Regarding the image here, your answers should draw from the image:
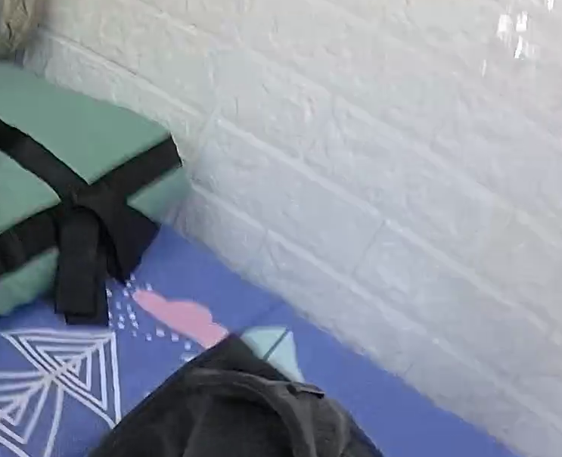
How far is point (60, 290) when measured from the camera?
1.221ft

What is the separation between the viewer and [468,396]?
52.7 cm

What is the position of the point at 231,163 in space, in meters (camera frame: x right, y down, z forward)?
(-0.050, -0.066, 0.567)

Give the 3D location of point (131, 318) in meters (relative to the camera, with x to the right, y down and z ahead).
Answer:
(-0.114, 0.065, 0.411)

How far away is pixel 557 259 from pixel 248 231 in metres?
0.30

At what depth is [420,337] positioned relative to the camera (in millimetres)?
533

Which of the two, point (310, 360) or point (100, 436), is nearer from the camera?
point (100, 436)

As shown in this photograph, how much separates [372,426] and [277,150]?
27.4 centimetres

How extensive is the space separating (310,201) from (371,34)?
17.1 cm

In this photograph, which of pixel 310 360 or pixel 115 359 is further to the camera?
pixel 310 360

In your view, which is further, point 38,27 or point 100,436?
point 38,27

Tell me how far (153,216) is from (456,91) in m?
0.29

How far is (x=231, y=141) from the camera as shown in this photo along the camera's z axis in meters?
0.56

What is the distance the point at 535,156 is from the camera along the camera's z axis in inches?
18.01

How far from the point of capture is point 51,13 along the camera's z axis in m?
0.60

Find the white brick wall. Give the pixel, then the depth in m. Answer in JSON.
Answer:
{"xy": [383, 121], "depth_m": 0.502}

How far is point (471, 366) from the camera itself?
52.0 cm

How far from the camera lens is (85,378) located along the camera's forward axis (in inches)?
13.27
